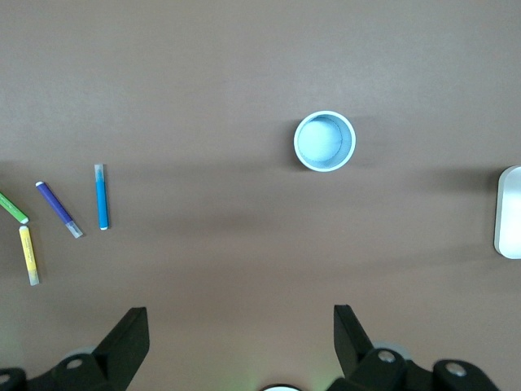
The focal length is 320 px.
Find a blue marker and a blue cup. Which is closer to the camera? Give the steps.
Blue marker: at (42, 186), depth ≈ 61.3 cm
Blue cup: at (324, 142), depth ≈ 55.7 cm
Compare the depths: 55.7 < 61.3
Closer: blue cup
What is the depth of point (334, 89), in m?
0.54
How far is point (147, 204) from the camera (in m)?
0.61
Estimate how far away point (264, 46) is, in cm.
53.1
